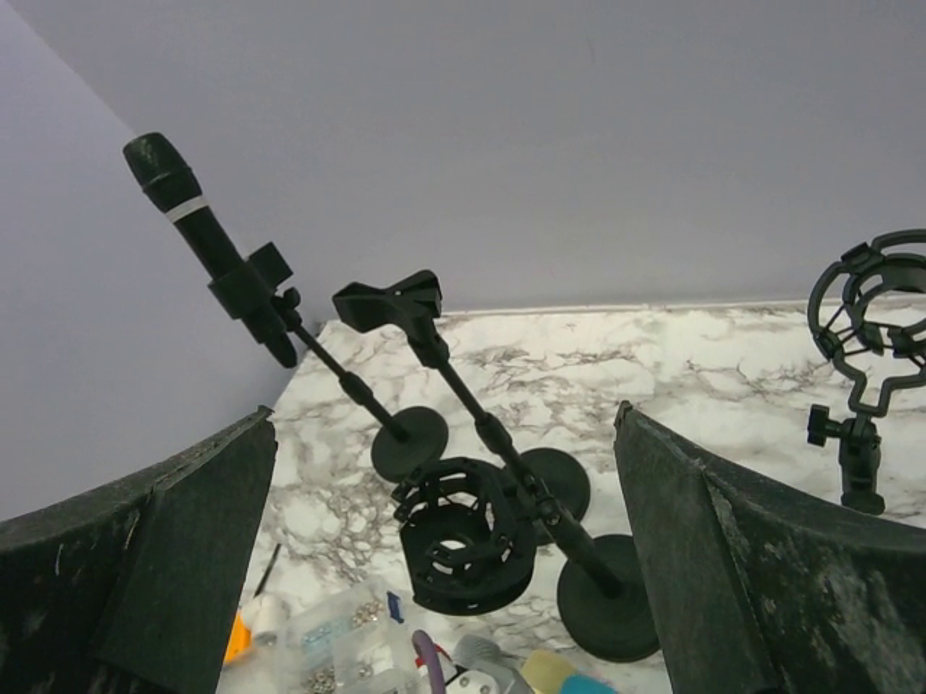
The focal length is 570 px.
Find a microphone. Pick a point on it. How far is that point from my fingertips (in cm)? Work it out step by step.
Where the fingertips would meet: at (443, 425), depth ≈ 14.9 cm
Microphone: at (242, 285), depth ≈ 51.0 cm
Ahead = object depth - fingertip depth = 51.0 - 14.9 = 36.1 cm
Right of the fingertips ≈ -19.6 cm
Down from the fingertips ≈ -7.8 cm
Straight-line distance = √(ahead² + right² + down²) = √(36.1² + (-19.6)² + (-7.8)²) = 41.8 cm
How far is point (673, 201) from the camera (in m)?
0.60
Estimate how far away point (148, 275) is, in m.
0.82
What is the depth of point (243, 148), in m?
0.77
